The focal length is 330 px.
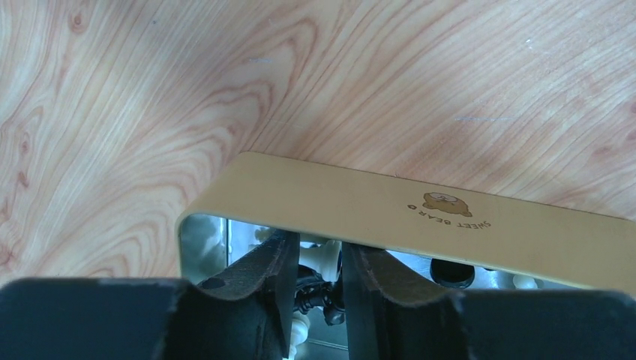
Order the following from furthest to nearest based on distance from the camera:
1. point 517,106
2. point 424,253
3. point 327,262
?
point 327,262, point 517,106, point 424,253

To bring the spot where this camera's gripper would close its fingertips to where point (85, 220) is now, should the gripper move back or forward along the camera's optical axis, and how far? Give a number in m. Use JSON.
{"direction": "forward", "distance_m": 0.030}

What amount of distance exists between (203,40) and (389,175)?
94 millimetres

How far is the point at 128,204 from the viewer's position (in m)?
0.170

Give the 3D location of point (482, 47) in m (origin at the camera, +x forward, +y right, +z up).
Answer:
(0.116, 0.057, 0.049)

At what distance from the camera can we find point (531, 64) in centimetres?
11.6

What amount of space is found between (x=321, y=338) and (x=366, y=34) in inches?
7.00

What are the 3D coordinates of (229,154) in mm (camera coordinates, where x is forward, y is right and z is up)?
(149, -44, 13)

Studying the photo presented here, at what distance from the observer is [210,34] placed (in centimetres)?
12.6

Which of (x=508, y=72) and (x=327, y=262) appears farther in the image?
(x=327, y=262)

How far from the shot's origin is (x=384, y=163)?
14.1cm

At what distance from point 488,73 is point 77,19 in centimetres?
16.3

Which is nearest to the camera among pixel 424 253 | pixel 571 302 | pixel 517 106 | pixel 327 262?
pixel 571 302

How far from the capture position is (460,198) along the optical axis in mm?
135

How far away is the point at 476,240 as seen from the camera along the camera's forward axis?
11.2cm

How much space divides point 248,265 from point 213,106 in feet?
0.263

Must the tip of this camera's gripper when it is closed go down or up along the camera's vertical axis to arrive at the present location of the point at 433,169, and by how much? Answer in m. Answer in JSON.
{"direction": "up", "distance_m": 0.023}

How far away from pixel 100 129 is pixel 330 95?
0.111 meters

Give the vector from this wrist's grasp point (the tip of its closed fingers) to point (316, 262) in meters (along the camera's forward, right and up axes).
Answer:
(0.013, -0.002, -0.022)

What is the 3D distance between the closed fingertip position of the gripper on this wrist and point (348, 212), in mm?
35

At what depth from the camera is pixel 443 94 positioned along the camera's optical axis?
12.5 centimetres

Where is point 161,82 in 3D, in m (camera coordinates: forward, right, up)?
(0.137, -0.069, 0.043)

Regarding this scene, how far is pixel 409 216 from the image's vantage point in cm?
11.9

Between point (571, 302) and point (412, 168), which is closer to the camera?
point (571, 302)

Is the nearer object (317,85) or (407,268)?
(407,268)

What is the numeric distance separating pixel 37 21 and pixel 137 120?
5.2 centimetres

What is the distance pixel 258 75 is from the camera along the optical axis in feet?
0.430
